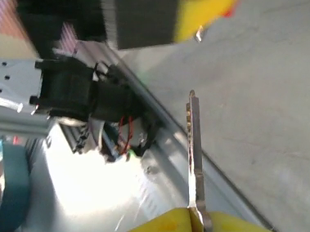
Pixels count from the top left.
foreground pick, the key at pixel column 194, row 155 vs point column 186, row 197: The key at pixel column 194, row 155.
Euclidean the key at pixel column 194, row 155–point column 78, row 127: 59 centimetres.
point column 78, row 127 camera depth: 65 centimetres.
depth at point column 131, row 219: 48 centimetres.
point column 293, row 179 observed depth: 28 centimetres.
point column 74, row 175/point column 211, row 12 farther from lens: Point column 74, row 175.
point column 309, row 120 depth: 27 centimetres.
3D distance between point column 131, row 219 and point column 74, row 175: 23 centimetres.
